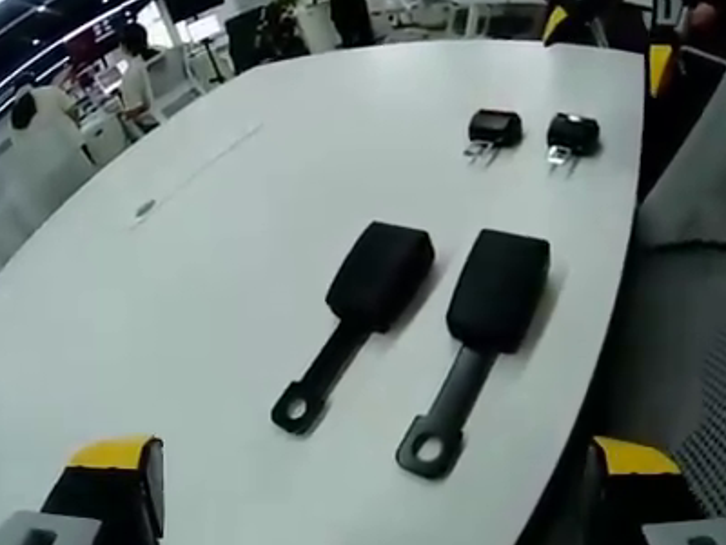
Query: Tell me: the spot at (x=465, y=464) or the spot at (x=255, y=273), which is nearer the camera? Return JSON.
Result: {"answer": "spot at (x=465, y=464)"}
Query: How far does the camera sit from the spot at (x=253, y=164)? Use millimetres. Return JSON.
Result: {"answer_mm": 496}
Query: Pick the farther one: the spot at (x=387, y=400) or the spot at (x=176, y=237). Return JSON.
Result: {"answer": "spot at (x=176, y=237)"}
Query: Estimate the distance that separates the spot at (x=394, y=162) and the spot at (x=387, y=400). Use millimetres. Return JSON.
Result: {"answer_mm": 264}
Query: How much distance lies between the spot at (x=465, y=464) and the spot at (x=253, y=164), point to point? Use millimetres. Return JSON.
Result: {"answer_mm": 451}
